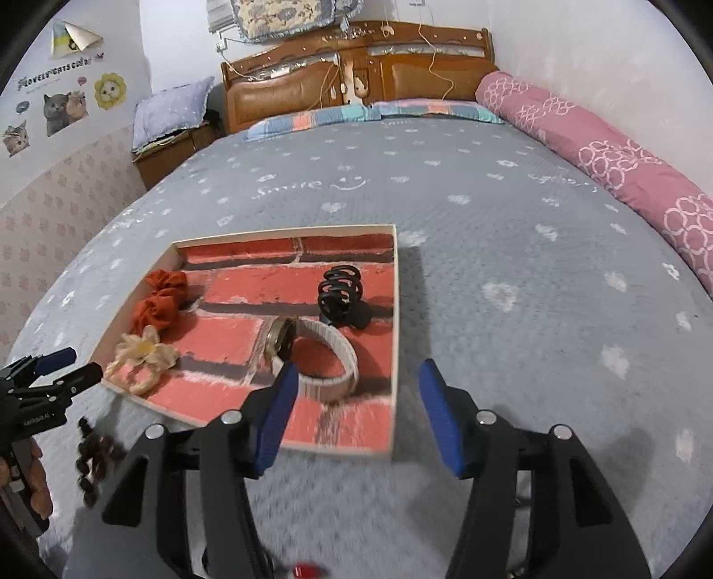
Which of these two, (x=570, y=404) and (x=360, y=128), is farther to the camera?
(x=360, y=128)

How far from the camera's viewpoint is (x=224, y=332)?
0.830 feet

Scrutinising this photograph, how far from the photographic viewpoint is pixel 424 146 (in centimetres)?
69.4

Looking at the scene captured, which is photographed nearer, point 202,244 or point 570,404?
point 570,404

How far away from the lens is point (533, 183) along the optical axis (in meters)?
0.45

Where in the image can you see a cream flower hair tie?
[142,356]

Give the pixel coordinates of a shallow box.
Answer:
(393,311)

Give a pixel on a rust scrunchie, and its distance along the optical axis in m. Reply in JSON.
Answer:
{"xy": [161, 303], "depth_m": 0.242}

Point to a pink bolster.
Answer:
(601, 156)

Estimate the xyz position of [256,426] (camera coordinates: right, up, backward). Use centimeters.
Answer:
(-3.1, -4.1, -7.2)

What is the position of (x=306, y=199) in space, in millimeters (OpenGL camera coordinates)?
(-91, 166, -466)

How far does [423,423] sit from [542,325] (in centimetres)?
14.6

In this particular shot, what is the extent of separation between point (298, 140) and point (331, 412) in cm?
101.5

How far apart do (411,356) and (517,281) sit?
0.485 feet

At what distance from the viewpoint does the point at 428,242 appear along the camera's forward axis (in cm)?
32.8

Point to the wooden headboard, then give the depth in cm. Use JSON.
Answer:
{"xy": [356, 67], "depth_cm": 124.4}

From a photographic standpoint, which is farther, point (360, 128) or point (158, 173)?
point (158, 173)

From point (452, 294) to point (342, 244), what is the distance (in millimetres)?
142

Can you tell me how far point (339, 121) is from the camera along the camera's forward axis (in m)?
1.12

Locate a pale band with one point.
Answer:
[321, 356]

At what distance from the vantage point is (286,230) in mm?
323

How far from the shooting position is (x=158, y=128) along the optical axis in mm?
1223

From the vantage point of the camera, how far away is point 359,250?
32.4 cm
